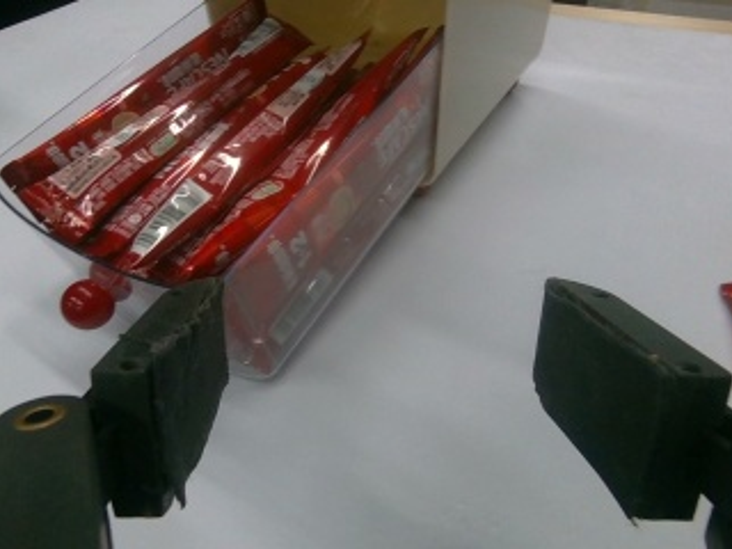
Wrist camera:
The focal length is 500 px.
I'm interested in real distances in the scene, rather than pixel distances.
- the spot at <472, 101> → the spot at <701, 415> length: 193 millimeters
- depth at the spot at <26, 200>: 174 millimeters
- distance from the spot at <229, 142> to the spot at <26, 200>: 78 millimeters
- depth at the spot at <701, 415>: 69 millimeters
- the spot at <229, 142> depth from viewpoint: 180 millimeters
